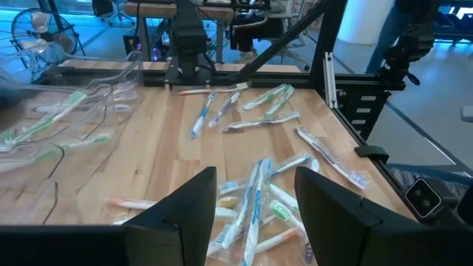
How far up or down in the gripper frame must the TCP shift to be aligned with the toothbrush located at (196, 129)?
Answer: 10.1 cm down
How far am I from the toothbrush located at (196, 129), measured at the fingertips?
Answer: Approx. 39.4 cm
